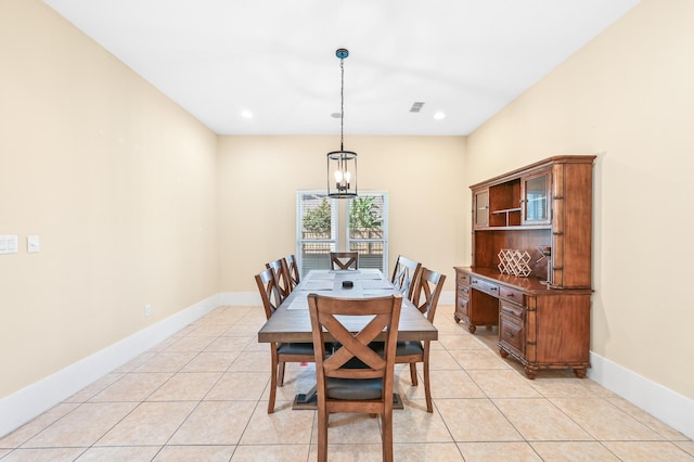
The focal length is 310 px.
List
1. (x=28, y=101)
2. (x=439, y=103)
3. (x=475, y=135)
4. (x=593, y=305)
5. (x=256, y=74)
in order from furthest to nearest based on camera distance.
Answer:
(x=475, y=135) → (x=439, y=103) → (x=256, y=74) → (x=593, y=305) → (x=28, y=101)

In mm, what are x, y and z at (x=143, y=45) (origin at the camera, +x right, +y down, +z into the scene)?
(-1833, -1676, 2768)

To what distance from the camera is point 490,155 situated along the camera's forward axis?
4.53 metres

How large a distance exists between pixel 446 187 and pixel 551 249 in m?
2.72

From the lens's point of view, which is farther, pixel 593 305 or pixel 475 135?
pixel 475 135

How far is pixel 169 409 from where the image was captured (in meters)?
2.26

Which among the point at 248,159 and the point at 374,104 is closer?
the point at 374,104

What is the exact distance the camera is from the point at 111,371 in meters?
2.85

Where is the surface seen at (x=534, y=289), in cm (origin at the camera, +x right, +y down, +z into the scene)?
(166, 51, 272)

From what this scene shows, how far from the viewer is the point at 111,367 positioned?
2855 mm

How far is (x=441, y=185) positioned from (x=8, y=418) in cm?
543

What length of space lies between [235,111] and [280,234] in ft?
6.74

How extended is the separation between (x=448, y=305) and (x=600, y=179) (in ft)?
10.3

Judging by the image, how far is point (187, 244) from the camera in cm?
427

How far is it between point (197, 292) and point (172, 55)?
10.2ft

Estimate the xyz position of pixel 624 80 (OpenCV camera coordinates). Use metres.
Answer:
(2.17, -1.18, 2.41)

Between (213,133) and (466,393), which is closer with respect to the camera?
(466,393)

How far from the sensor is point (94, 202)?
107 inches

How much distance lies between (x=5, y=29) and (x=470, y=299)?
15.6ft

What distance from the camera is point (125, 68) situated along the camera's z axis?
3.08 m

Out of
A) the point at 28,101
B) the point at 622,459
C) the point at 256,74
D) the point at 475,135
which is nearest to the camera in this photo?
the point at 622,459

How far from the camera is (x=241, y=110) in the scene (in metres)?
4.16

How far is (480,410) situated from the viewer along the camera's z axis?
7.35 ft
